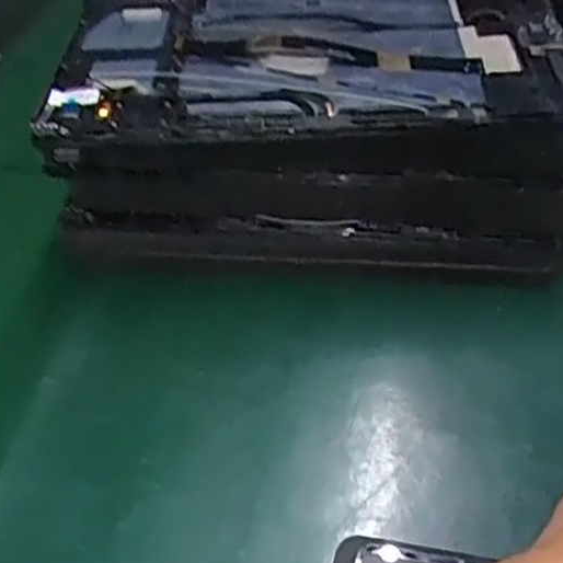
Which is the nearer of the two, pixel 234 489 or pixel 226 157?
pixel 234 489

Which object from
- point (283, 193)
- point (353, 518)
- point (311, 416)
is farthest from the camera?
point (283, 193)

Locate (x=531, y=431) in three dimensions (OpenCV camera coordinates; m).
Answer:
(0.105, 0.063, 0.309)

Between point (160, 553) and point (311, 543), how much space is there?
5.8cm

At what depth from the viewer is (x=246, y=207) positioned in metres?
0.355

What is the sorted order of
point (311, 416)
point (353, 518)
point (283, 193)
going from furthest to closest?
point (283, 193) > point (311, 416) > point (353, 518)

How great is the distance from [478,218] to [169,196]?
14.5 cm

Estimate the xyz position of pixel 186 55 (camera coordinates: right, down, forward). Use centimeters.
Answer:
(-4.5, -10.7, 35.7)

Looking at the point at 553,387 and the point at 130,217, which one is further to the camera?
the point at 130,217

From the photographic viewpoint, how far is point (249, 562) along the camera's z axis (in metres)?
0.276

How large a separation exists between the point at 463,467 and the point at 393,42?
20.4 centimetres

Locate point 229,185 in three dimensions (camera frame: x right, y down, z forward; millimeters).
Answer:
(-24, -45, 350)

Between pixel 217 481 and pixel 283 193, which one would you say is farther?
pixel 283 193

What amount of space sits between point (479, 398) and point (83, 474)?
172 millimetres

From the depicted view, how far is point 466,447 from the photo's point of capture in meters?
0.302

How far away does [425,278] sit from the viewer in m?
0.359

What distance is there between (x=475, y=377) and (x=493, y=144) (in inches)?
4.03

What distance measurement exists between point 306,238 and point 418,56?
0.325 feet

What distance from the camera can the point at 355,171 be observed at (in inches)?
13.13

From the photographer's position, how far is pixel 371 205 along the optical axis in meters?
0.344

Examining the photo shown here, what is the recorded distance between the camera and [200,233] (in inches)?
14.35

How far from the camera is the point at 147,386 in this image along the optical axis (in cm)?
33.3

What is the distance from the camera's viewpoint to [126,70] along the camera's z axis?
1.153 feet
